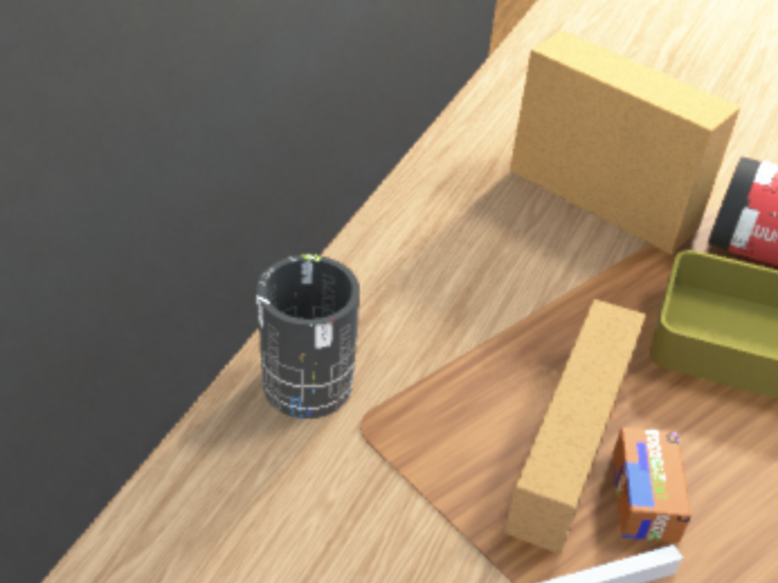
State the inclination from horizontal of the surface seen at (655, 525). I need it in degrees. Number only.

89

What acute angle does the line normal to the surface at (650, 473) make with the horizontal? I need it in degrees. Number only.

90

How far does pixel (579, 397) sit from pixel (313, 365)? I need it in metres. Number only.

0.157

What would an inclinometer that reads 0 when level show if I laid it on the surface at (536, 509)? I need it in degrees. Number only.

90

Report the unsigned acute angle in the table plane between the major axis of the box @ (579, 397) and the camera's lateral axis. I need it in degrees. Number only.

68

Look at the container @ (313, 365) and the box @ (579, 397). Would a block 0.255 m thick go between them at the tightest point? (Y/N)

N

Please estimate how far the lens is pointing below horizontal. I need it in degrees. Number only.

43

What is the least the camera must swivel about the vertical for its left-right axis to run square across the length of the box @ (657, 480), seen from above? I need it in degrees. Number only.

0

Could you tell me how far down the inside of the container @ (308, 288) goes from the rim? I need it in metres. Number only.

0.082

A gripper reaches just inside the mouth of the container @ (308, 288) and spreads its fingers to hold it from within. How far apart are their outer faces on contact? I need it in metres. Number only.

0.052

